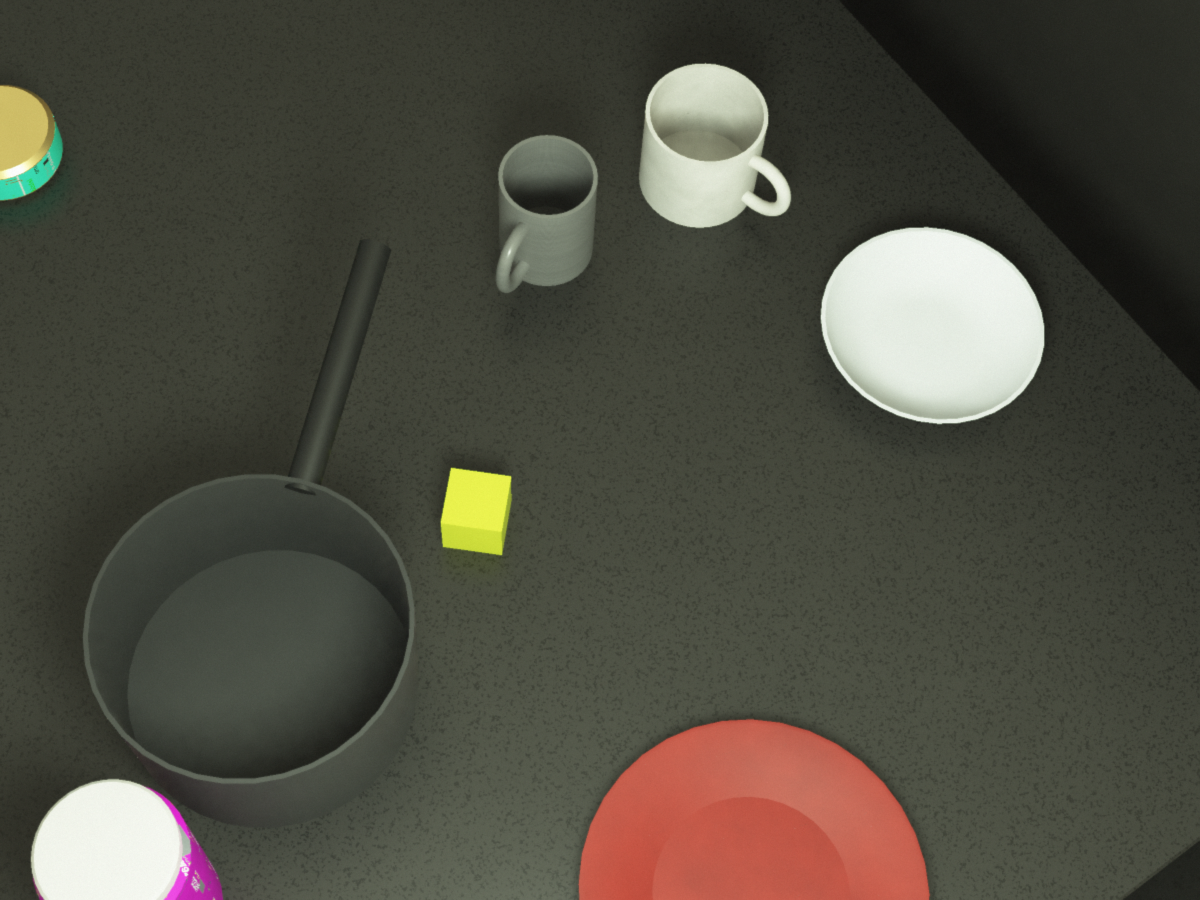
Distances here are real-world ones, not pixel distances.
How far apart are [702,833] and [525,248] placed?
43.1 centimetres

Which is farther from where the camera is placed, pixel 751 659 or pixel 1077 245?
pixel 1077 245

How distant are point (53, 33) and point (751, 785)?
0.79 metres

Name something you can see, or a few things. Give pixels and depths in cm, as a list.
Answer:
- bowl [932,325]: 137.5 cm
- cube [476,511]: 125.6 cm

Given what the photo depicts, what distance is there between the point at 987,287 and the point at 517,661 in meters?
0.45

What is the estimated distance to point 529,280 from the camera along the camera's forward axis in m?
1.38

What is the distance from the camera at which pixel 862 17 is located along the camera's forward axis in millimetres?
1780

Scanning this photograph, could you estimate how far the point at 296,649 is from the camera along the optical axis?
4.092 feet

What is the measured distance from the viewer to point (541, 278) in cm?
137.1

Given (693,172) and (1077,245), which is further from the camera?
(1077,245)

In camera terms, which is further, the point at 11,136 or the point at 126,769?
the point at 11,136

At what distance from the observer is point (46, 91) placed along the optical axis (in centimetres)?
143.7

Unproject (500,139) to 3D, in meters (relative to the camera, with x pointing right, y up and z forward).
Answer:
(-0.076, 0.238, 1.435)

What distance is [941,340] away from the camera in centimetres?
137.0

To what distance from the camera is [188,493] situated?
3.846ft

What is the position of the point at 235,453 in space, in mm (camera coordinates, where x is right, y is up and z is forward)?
(-256, -2, 1312)

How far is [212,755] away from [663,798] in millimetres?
294

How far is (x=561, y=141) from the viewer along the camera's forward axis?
132.7 centimetres
